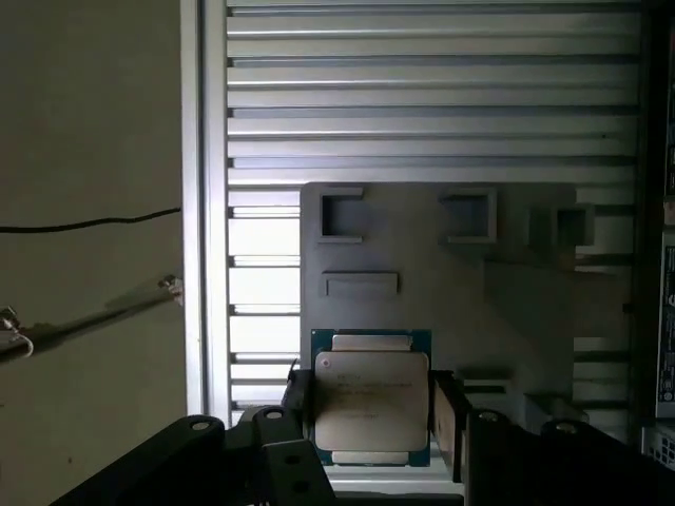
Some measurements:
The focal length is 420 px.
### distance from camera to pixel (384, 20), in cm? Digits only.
32.7

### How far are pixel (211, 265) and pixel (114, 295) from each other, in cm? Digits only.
101.1

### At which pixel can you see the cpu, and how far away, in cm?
(371, 396), 15.5cm

